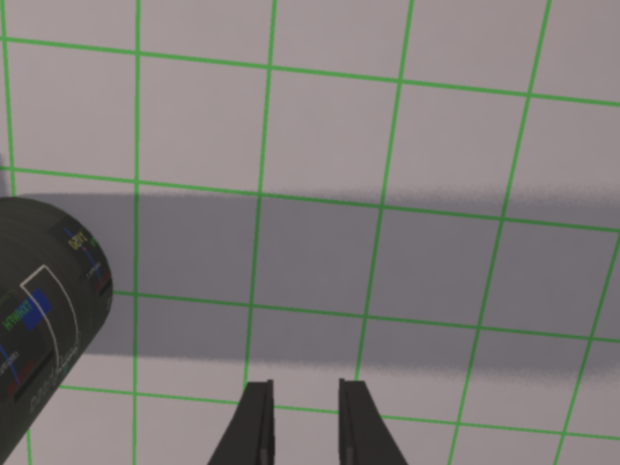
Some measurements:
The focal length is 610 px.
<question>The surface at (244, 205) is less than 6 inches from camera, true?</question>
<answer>No.</answer>
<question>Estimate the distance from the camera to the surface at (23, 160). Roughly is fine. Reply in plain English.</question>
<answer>Looks like 9 inches.</answer>
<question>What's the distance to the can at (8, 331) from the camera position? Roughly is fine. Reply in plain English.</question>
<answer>It's roughly 6 inches from the lens.</answer>
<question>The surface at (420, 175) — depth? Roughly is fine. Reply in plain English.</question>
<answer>The depth is 9 inches.</answer>
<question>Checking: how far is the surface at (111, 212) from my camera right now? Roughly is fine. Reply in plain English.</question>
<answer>It's about 9 inches away.</answer>
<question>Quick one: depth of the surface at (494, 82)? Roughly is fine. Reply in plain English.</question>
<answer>It's 8 inches away.</answer>
